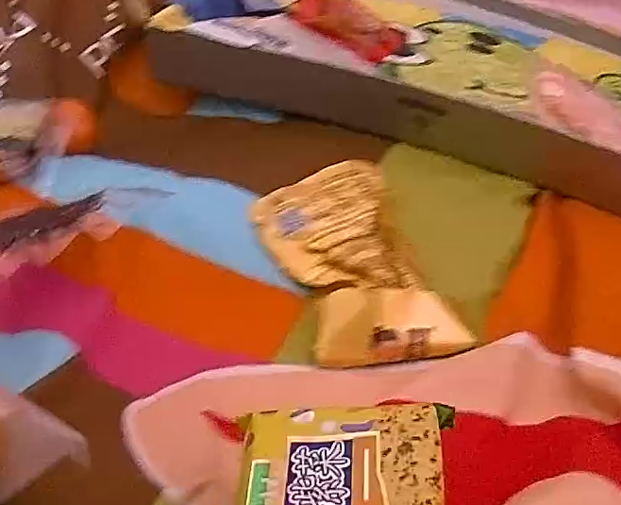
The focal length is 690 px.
Point to a crinkled gold foil pouch, then give the depth in metres. Answer: [338, 225], 0.304 m
please estimate depth for the spot at [209, 141] Answer: approx. 0.372 m
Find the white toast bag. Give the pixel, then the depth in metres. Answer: not in this picture
please estimate depth for the red wrapper Answer: approx. 0.419 m
Taking depth into account, what's the distance between the spot at [178, 86] and the spot at [231, 234]? Answer: approx. 0.152 m
